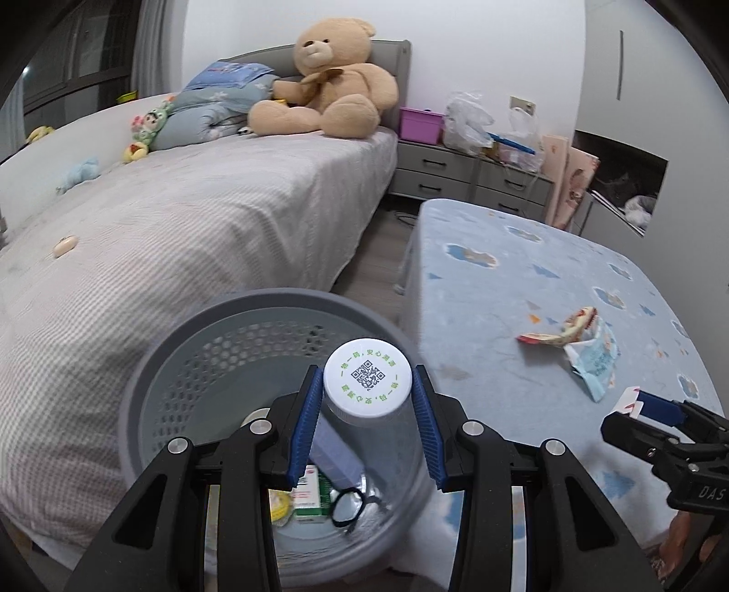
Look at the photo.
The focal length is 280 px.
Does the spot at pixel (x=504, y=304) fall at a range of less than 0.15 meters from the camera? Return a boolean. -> False
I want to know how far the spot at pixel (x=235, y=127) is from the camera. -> Depth: 1.127 meters.
